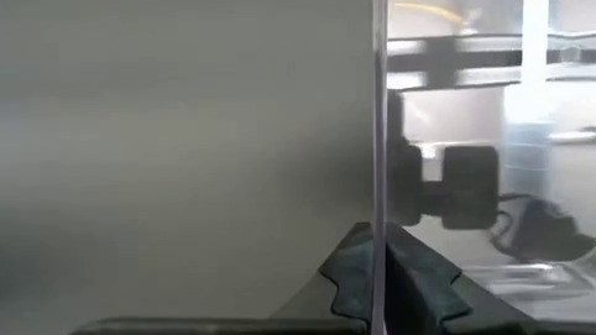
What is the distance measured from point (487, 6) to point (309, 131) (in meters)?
0.092

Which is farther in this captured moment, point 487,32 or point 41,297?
point 41,297

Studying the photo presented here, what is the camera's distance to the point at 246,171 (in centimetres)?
19.6

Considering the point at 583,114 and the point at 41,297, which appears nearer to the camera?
the point at 583,114

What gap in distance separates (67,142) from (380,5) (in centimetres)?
17.3

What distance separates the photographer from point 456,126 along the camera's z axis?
16.7cm

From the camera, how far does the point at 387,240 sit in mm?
90

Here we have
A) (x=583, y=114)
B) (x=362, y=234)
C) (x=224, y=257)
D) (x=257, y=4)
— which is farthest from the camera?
(x=224, y=257)

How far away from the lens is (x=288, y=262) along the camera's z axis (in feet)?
0.641

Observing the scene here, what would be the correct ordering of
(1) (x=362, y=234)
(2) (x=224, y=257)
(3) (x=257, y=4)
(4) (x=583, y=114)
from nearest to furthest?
1. (1) (x=362, y=234)
2. (4) (x=583, y=114)
3. (3) (x=257, y=4)
4. (2) (x=224, y=257)

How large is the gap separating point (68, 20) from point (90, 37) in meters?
0.015

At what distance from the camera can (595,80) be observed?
15.1 centimetres

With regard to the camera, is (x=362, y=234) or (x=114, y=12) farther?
(x=114, y=12)

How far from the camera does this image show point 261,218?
197 millimetres

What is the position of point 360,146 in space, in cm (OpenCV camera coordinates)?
(2.8, -0.9, 17.9)

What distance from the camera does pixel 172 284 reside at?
214mm

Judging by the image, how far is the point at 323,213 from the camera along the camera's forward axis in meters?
0.188

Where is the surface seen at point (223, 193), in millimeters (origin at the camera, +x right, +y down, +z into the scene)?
(-36, 13, 201)

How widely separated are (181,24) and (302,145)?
8.2 cm

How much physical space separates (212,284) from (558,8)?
201 mm

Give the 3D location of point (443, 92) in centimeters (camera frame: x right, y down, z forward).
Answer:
(6.3, -3.2, 16.7)

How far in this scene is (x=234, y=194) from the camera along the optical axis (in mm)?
200
